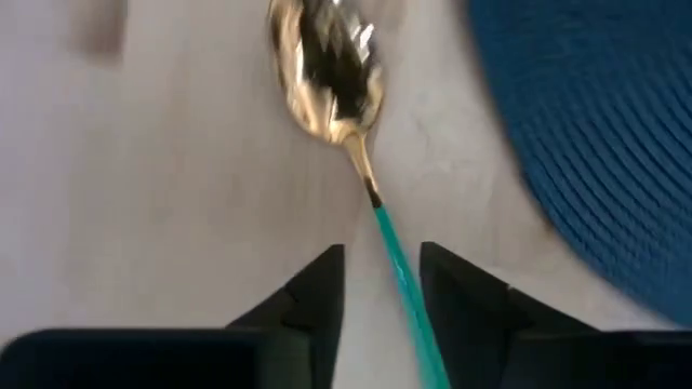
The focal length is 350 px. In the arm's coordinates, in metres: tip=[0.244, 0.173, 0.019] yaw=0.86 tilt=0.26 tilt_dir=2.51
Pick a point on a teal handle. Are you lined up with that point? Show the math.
Teal handle: at (399, 259)
Where the gripper would land: (376, 238)
Gap right in the picture ≈ 0.009 m
Gap up in the picture ≈ -0.008 m
Picture right, in the arm's axes = (cos(yaw), sin(yaw)) = (cos(0.86), sin(0.86)) = (0.652, 0.758)
Picture up, in the arm's axes = (-sin(yaw), cos(yaw)) = (-0.758, 0.652)
Move = gap right × picture right + gap up × picture up = 0.009 × (0.652, 0.758) + (-0.008) × (-0.758, 0.652) = (0.012, 0.002) m
New position = tip + move = (0.244, 0.173) + (0.012, 0.002) = (0.256, 0.175) m
Distance to move = √(0.012² + 0.002²) = 0.012 m
Lined up (within 0.02 m)? 0.012 < 0.02, so yes
